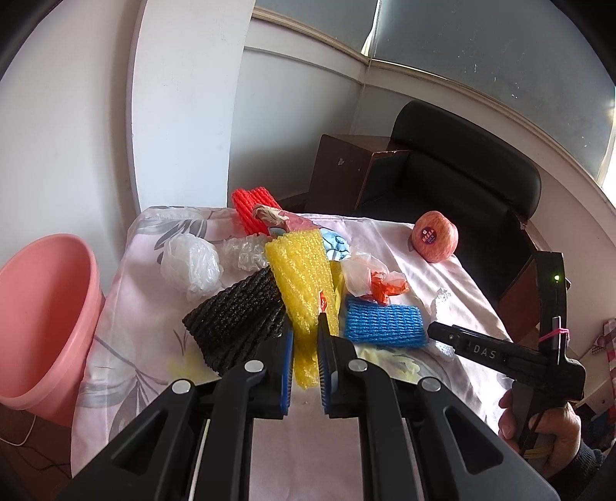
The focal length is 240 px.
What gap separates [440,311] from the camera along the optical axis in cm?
24.9

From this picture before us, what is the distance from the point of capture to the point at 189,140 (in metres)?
0.472

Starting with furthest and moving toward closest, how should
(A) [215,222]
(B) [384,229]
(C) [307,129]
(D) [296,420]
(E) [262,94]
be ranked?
1. (C) [307,129]
2. (E) [262,94]
3. (B) [384,229]
4. (A) [215,222]
5. (D) [296,420]

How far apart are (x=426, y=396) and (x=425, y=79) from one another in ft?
4.676

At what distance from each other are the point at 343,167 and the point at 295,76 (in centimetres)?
56.3

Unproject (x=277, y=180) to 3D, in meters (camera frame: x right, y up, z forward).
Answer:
(-0.151, 0.413, 1.156)

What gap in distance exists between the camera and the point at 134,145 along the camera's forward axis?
0.366 metres

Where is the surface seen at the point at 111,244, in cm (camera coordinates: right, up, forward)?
(-57.5, 5.1, 52.3)

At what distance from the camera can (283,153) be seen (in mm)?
1071

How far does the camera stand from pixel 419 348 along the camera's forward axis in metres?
0.225

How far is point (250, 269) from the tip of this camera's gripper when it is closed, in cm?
10.1

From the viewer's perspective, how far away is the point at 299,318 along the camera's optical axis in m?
0.115

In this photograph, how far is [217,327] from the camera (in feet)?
0.554

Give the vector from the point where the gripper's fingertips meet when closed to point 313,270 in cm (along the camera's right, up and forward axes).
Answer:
(0.4, 3.0, 0.8)

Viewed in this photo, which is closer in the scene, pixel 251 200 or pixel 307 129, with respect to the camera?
pixel 251 200

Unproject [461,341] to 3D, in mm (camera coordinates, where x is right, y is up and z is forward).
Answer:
(127, -65, 157)

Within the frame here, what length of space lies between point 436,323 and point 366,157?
21.21 inches

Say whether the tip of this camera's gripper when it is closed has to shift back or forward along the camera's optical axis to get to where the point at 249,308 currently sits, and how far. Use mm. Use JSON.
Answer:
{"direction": "forward", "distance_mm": 52}

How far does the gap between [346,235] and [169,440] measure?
0.323 metres

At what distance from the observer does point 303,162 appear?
123.5 centimetres

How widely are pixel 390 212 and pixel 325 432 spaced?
0.777 metres

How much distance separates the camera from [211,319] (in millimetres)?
168

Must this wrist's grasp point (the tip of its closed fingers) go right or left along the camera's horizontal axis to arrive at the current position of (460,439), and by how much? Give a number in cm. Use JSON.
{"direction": "right", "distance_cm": 4.8}

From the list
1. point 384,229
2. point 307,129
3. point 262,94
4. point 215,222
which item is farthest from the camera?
point 307,129

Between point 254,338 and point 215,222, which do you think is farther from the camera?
point 215,222

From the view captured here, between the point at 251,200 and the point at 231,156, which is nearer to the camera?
the point at 251,200

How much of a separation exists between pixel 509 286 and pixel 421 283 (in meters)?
0.479
